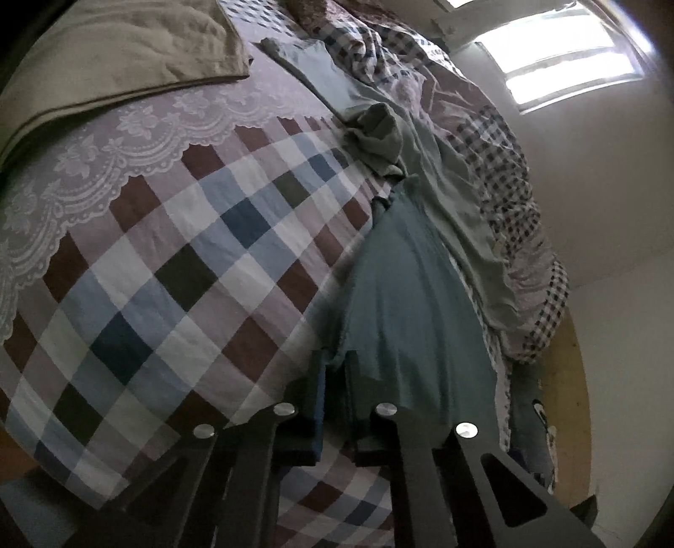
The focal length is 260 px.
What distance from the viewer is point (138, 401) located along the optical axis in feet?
0.281

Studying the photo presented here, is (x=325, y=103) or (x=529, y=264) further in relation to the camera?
(x=529, y=264)

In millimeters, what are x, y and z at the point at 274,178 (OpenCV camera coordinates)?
(-39, -76, 160)

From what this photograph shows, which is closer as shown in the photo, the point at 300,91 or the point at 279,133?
the point at 279,133

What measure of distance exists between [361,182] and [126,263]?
0.236 m

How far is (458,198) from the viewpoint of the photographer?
54.9 cm

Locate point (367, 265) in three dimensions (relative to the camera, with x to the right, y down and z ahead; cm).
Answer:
(2.6, -1.9, 18.8)

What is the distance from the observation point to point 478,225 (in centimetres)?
57.5

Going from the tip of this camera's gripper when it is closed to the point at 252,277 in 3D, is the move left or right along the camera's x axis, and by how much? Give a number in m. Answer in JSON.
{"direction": "left", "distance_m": 0.042}

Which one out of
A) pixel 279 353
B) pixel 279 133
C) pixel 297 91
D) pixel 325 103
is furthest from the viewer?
pixel 325 103

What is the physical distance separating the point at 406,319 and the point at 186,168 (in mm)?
187

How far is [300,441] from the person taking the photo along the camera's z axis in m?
0.070

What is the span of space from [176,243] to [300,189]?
0.098 meters

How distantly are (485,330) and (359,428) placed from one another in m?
0.647

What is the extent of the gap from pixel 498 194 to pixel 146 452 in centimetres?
103.0

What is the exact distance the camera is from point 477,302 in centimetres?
55.3

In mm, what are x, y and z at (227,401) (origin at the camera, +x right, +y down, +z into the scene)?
(-51, 53, 112)

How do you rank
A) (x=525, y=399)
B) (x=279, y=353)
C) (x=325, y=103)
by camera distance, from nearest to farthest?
(x=279, y=353)
(x=325, y=103)
(x=525, y=399)

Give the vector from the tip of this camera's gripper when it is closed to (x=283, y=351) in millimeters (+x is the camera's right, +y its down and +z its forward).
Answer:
(-26, -2, 7)

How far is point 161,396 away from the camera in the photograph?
0.305ft

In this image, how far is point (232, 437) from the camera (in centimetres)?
6.7

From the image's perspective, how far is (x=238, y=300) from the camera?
0.126 m

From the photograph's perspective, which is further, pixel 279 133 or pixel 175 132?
pixel 279 133

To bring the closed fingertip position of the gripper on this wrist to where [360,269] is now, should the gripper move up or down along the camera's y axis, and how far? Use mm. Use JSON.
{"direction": "up", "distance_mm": 51}

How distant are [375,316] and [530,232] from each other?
106.4cm

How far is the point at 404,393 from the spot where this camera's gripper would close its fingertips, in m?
0.077

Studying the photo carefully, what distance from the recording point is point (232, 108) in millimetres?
140
